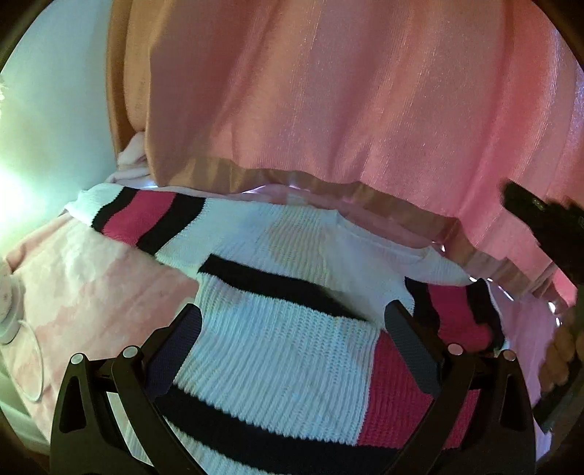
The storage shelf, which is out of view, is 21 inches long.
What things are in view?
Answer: A striped knit garment, pink fabric, dark gripper parts
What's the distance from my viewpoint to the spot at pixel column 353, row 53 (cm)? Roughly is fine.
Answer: 23
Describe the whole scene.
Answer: A pale knit garment with black and dark pink stripes lies spread out on a light pink surface, with pink fabric behind it. Dark, rounded gripper parts reach in from the bottom, and another dark mechanical part shows at the right edge.
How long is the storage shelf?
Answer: The storage shelf is 21 inches long.
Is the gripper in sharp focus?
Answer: No, it looks somewhat blurry.
